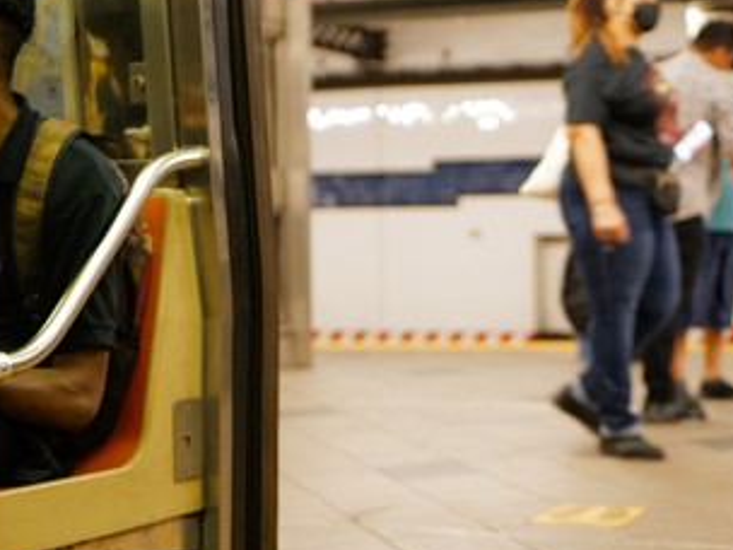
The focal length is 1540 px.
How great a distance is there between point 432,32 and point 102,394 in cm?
1392

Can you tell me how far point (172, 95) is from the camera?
2.83m

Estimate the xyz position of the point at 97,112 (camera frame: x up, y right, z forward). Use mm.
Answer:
(303, -490, 2980)

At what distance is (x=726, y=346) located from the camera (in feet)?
39.4

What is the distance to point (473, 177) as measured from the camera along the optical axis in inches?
542

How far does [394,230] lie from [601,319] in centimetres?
869

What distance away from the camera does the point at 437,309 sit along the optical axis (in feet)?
45.3

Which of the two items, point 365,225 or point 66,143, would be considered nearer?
point 66,143

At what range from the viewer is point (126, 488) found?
259 cm

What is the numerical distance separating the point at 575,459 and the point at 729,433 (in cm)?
99

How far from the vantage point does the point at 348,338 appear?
14.3m

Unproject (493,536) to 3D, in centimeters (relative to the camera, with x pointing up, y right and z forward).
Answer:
(-72, 35, 427)

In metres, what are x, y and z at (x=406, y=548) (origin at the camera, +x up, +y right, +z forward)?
(-0.73, 0.11, 4.18)

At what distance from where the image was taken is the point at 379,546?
4.22 metres

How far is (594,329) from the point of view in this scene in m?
5.48

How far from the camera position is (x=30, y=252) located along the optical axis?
2.65 m

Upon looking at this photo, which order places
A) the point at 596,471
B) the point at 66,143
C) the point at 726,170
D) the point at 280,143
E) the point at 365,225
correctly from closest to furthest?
the point at 66,143 < the point at 596,471 < the point at 726,170 < the point at 280,143 < the point at 365,225

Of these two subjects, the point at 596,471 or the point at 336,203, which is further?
the point at 336,203

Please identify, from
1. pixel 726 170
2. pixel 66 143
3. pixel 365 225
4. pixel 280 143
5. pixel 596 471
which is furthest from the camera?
pixel 365 225

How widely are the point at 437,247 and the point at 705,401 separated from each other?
6.38 metres

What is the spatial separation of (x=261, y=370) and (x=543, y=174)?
331 cm

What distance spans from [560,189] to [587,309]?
491mm

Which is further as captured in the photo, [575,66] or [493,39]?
[493,39]
